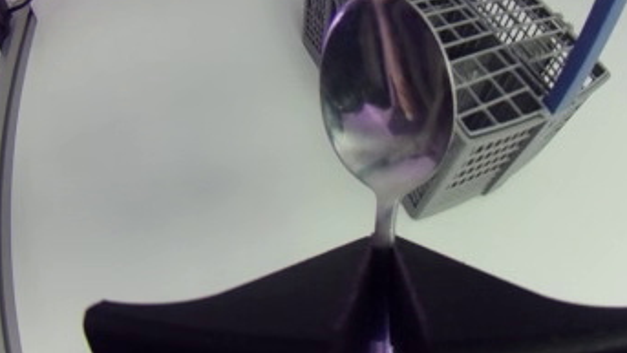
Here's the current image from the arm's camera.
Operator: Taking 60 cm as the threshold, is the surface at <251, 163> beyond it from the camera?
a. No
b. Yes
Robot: a
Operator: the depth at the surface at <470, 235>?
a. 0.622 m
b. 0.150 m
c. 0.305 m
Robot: c
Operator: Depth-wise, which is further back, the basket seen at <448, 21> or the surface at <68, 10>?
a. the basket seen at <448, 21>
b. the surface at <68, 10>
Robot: b
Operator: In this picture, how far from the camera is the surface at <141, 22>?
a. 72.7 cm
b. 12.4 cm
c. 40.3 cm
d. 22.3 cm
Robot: c
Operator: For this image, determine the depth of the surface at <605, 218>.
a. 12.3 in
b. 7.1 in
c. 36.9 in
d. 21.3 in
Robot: a
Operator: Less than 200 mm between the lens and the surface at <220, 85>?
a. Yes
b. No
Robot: b
